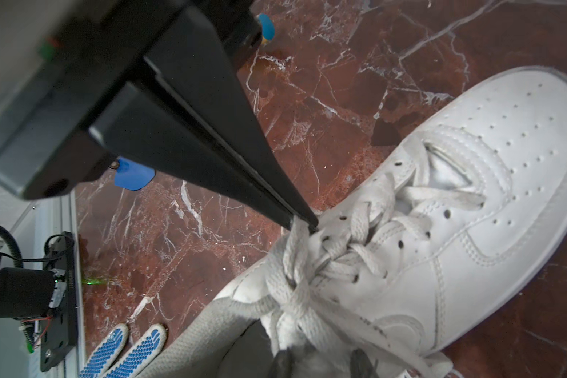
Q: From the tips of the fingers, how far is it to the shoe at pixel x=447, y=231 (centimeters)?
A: 8 cm
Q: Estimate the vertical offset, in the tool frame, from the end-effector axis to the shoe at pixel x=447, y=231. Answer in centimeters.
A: up 3 cm
